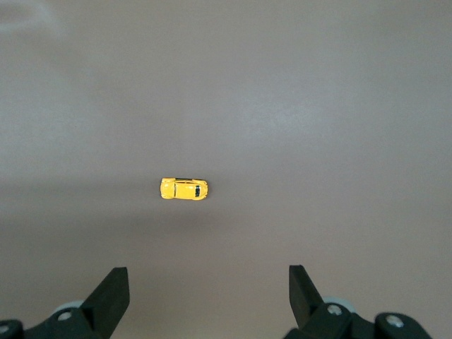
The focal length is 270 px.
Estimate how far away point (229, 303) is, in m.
0.654
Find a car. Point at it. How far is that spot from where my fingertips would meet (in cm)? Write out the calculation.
Where the fingertips would meet: pixel (209, 270), depth ≈ 16.4 cm
Car: pixel (183, 188), depth ≈ 59.7 cm
Ahead = object depth - fingertip depth = 59.7 - 16.4 = 43.3 cm
Right of the fingertips ≈ -8.6 cm
Down from the fingertips ≈ -2.0 cm
Straight-line distance = sqrt(ahead^2 + right^2 + down^2) = sqrt(43.3^2 + (-8.6)^2 + (-2.0)^2) = 44.2 cm
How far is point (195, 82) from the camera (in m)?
0.609
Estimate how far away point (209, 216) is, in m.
0.639
